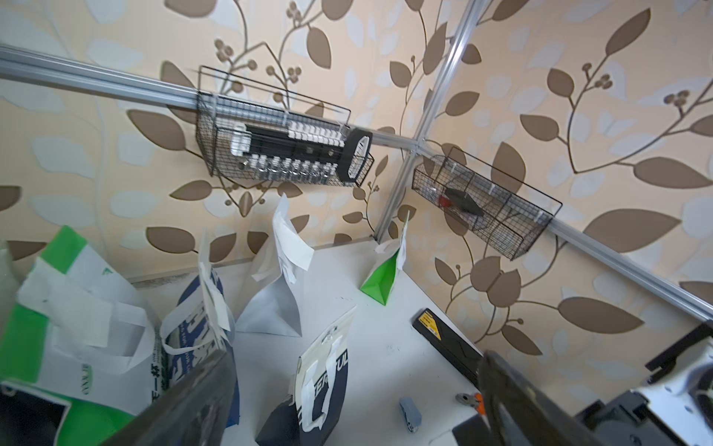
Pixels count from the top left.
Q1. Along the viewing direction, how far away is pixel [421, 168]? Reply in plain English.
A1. Along the camera's viewing axis, pixel [421, 168] is 95.1cm out.

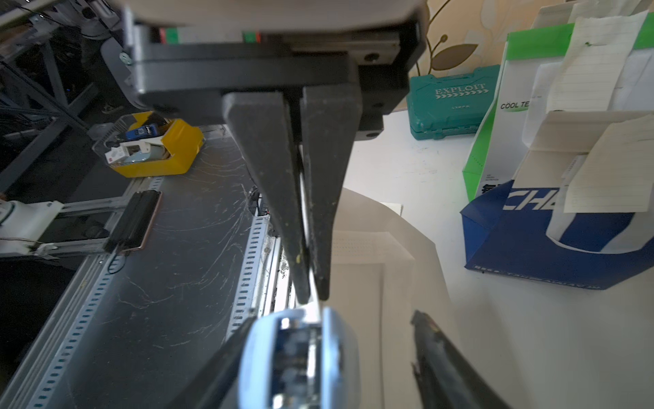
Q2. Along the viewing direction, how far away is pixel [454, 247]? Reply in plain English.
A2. Along the camera's viewing axis, pixel [454, 247] is 42.7cm out.

